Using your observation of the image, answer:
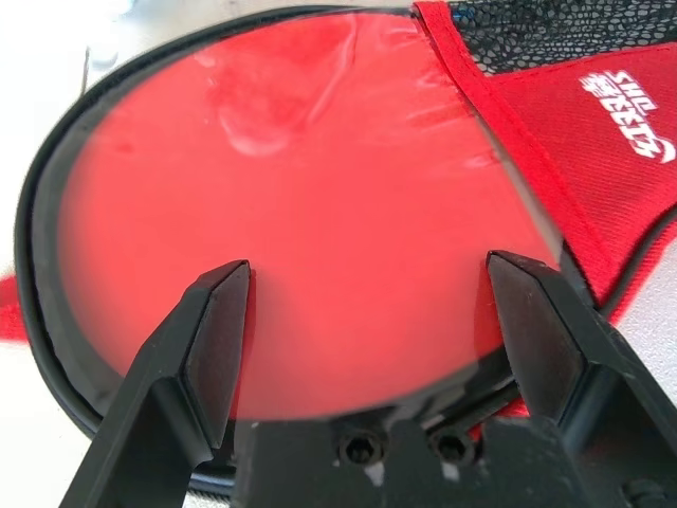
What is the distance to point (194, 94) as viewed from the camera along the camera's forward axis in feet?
0.559

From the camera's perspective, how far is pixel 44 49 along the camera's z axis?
0.634 ft

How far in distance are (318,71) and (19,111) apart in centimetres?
12.8

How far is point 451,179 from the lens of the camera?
0.478 ft

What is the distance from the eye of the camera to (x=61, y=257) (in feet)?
0.472

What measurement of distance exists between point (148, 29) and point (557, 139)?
0.186m

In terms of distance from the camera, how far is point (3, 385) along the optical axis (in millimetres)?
127

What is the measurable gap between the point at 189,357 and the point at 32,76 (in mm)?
181

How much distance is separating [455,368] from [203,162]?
113 millimetres

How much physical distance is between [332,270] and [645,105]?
124 millimetres

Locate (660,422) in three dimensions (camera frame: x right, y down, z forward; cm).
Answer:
(4.9, 2.6, 6.3)

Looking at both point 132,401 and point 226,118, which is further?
point 226,118

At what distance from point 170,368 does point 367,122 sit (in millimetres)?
115

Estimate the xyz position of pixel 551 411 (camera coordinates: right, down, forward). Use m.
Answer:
(0.043, 0.032, 0.084)

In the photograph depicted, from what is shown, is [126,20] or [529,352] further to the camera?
[126,20]

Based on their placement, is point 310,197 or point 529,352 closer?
point 529,352

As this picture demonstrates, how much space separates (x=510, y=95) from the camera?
156 millimetres

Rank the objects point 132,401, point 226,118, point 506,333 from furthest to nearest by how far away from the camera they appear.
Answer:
point 226,118 → point 506,333 → point 132,401

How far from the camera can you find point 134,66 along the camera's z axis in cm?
18.1

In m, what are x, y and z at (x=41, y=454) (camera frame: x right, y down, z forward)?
(-0.084, 0.057, 0.118)

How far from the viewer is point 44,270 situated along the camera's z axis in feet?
0.468

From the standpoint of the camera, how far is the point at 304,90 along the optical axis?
16.5cm

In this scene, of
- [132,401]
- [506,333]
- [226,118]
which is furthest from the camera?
[226,118]
